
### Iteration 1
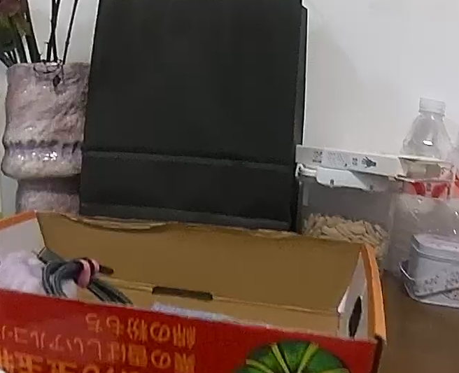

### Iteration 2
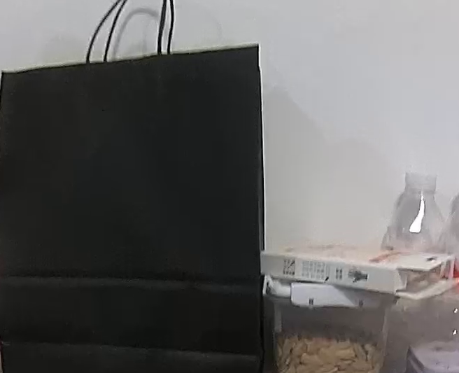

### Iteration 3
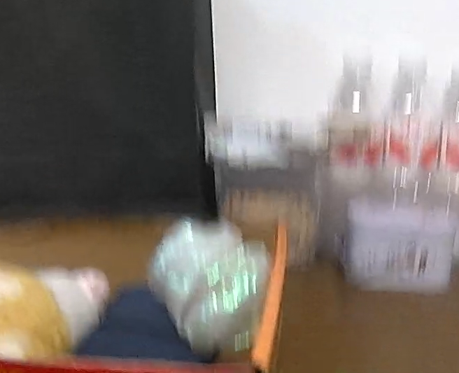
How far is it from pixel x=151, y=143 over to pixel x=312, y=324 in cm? Approximately 23.3 centimeters.
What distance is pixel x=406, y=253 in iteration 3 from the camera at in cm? Approximately 46.1 centimeters.
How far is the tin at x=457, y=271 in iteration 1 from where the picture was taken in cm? Approximately 50.4 centimeters.
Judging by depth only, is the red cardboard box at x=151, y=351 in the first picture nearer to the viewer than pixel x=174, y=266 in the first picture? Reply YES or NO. YES.
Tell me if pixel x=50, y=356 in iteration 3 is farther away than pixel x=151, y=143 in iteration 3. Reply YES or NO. NO.
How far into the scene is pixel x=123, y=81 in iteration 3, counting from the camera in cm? Approximately 49.7 centimeters.
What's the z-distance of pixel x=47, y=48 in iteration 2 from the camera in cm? Approximately 55.7 centimeters.
